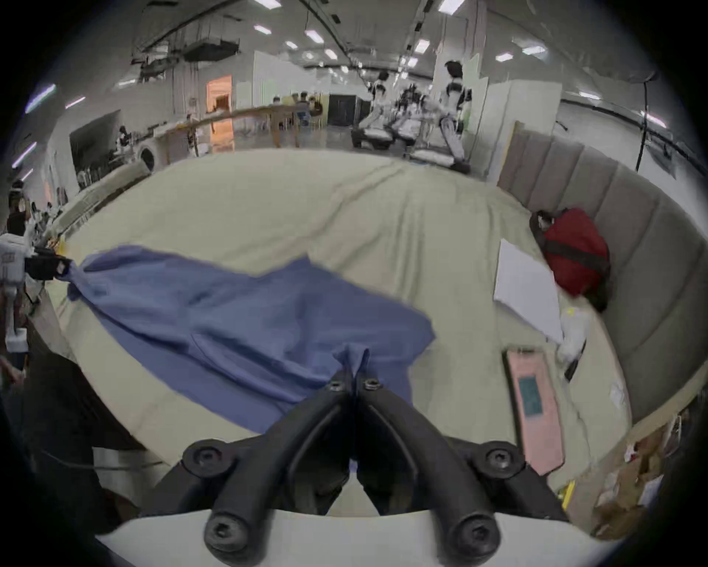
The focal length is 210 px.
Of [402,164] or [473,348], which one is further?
[402,164]

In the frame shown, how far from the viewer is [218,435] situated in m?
0.124

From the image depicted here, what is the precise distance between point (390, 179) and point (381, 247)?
37.7 centimetres

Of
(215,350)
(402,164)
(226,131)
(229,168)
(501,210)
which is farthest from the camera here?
(226,131)

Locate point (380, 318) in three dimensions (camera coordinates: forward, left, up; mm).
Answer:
(237, -30, -39)

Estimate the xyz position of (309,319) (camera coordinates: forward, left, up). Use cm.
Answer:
(23.0, 5.0, -4.0)

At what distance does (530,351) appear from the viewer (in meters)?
0.195

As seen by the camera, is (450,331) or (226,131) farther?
(226,131)

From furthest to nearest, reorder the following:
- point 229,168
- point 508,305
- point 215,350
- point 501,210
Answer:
1. point 229,168
2. point 501,210
3. point 508,305
4. point 215,350

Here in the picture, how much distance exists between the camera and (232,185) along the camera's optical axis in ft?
1.642

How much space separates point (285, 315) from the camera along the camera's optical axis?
22.9 centimetres

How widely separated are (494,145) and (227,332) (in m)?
3.606

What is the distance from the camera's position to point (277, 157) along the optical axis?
76.7 centimetres

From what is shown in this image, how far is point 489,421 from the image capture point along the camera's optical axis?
148 mm

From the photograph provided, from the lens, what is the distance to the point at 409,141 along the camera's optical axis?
3750 millimetres

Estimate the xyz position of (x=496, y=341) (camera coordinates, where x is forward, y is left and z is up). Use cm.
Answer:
(21.2, -17.3, -7.0)

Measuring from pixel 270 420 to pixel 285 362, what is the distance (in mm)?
62

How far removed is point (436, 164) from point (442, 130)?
17.84 inches

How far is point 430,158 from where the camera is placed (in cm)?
192.7

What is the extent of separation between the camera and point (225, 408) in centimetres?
16.4

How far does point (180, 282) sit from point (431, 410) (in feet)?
1.099

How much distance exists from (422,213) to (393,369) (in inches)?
13.63

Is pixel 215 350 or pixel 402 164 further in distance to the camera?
pixel 402 164
